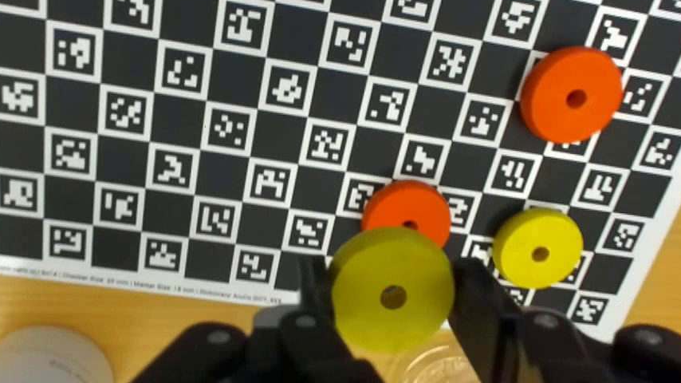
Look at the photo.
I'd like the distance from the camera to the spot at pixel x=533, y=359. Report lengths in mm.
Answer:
112
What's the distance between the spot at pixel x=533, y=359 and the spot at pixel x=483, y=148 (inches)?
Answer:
5.8
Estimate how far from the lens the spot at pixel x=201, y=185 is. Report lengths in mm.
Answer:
236
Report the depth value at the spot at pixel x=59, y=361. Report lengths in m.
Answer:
0.232
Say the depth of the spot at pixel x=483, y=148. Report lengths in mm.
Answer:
248
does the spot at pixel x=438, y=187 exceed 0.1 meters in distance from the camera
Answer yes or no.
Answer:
yes
